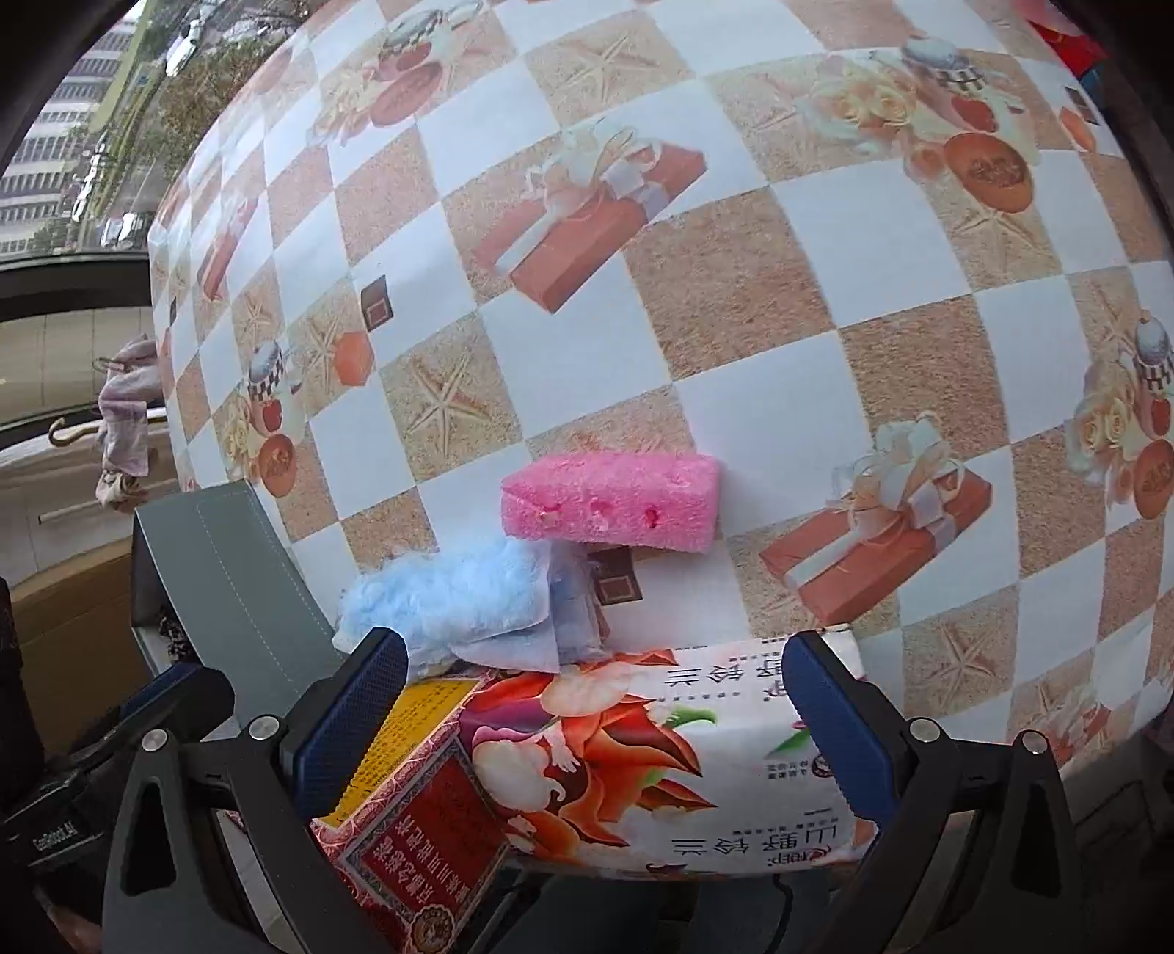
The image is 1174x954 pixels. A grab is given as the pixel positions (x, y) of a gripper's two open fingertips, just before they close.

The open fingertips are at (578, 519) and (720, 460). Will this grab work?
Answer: No

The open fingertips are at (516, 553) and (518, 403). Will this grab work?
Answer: No

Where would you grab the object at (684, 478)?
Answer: [[608, 400], [630, 572]]

